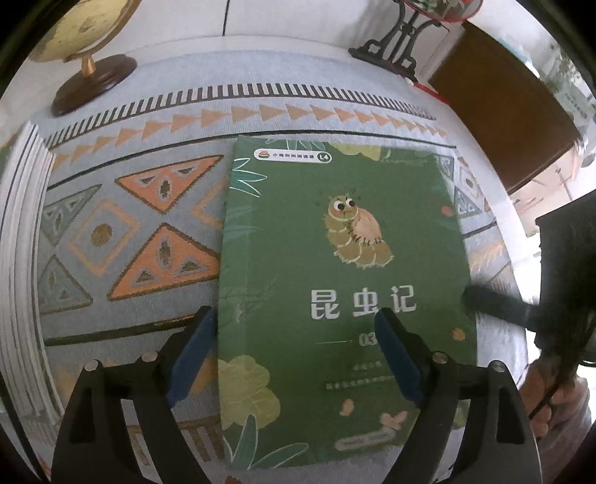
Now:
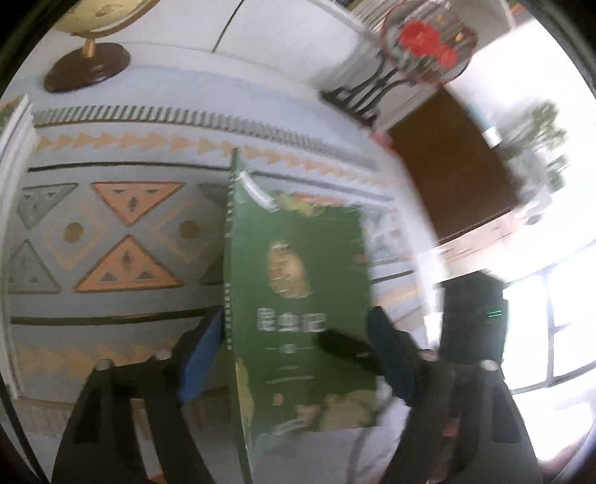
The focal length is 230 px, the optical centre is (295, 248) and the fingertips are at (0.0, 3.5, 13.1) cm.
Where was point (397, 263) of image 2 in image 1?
[479, 215]
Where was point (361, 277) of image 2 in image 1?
[452, 232]
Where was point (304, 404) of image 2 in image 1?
[392, 412]
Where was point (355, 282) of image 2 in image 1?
[446, 238]
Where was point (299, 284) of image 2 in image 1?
[374, 248]
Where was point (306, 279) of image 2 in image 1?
[382, 241]
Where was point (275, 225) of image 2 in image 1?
[337, 181]
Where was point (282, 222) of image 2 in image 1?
[350, 176]
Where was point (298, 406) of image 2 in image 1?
[383, 414]
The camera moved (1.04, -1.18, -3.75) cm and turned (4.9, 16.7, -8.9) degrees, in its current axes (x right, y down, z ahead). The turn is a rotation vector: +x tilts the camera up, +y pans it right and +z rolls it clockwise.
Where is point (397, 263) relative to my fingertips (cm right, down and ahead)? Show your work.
Same point in image 1: (479, 215)
Lens distortion: too large to triangulate
Depth ~ 32.1 cm
Right of the camera ~ 15.3 cm
Down from the camera ~ 2.3 cm
Offset = (right, down, depth) - fingertips = (15.3, 2.3, 32.1) - (0.0, 3.5, 13.1) = (15.3, -1.2, 19.0) cm
Between the fingers? no
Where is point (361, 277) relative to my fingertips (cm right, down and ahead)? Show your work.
Same point in image 1: (452, 232)
Lens distortion: too large to triangulate
Depth ~ 21.0 cm
Right of the camera ~ 6.3 cm
Down from the camera ~ 2.8 cm
Offset = (right, down, depth) - fingertips = (6.3, 2.8, 21.0) - (0.0, 3.5, 13.1) = (6.3, -0.7, 7.9) cm
Between the fingers? no
